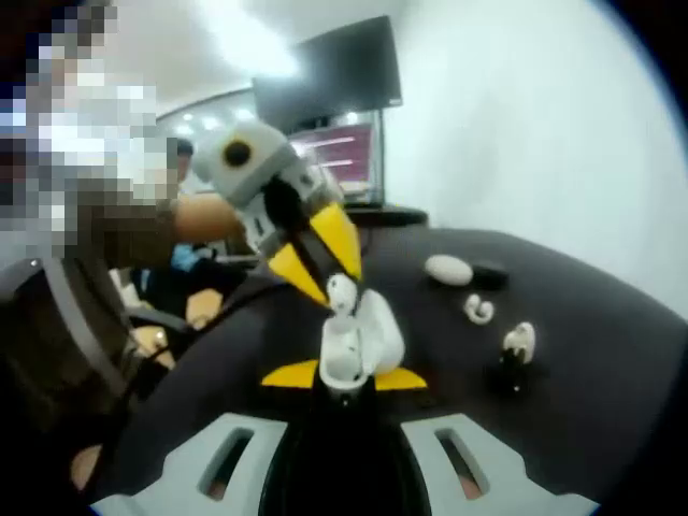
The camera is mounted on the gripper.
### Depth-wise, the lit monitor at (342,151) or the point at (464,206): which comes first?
The lit monitor at (342,151).

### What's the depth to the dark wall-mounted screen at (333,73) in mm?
Approx. 572 mm.

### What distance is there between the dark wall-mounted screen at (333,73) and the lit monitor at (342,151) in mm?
Approx. 288 mm.

